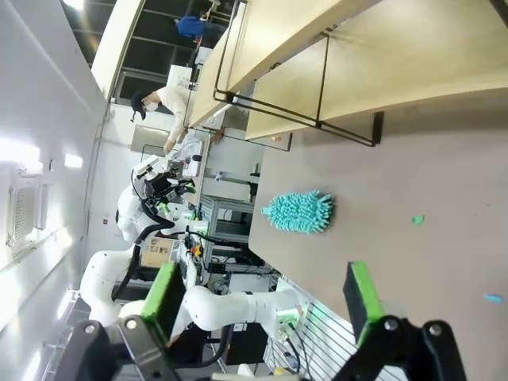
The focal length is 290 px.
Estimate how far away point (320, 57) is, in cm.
53.3
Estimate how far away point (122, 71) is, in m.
3.724
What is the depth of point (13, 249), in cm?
191.9
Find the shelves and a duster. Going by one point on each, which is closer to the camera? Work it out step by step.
Shelves: at (382, 71), depth ~ 36.3 cm
Duster: at (298, 210), depth ~ 74.9 cm
Comparison: 36.3 < 74.9
Closer to the camera: shelves
